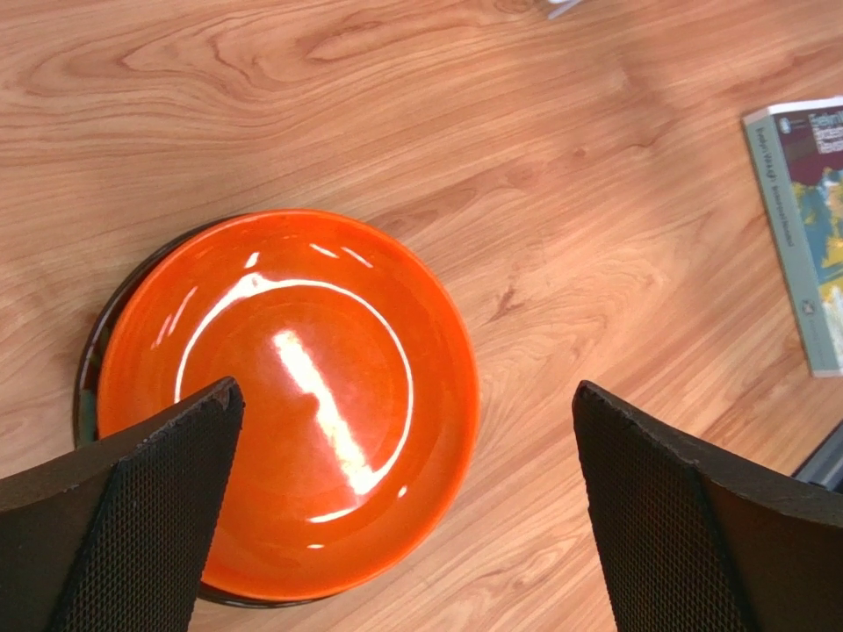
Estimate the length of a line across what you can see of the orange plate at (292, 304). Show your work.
Real size ≈ 15.0 cm
Edge pixels: (187, 242), (407, 552)
Size in the image = √((407 - 187)² + (552 - 242)²) = 380 px
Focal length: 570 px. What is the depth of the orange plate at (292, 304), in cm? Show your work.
Depth = focal length × real size / size in the image = 570 × 15.0 / 380 = 22.5 cm
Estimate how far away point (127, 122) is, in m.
0.237
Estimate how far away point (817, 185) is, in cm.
40.7
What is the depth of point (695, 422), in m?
0.358
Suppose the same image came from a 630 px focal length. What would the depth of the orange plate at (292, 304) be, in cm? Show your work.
Depth = focal length × real size / size in the image = 630 × 15.0 / 380 = 24.9 cm
